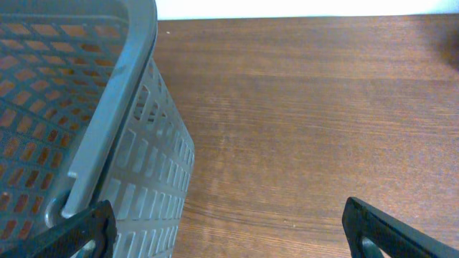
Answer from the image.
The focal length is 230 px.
What's the left-right separation from the fingertips to the grey basket near (96, 142)? -> left: 6.8 cm
Estimate how far from the lens the grey basket near (96, 142) is. -> 11.9 cm
The grey basket near (96, 142) relative to the end effector axis, up/down, as seen from the wrist camera? -> up: 1.4 cm
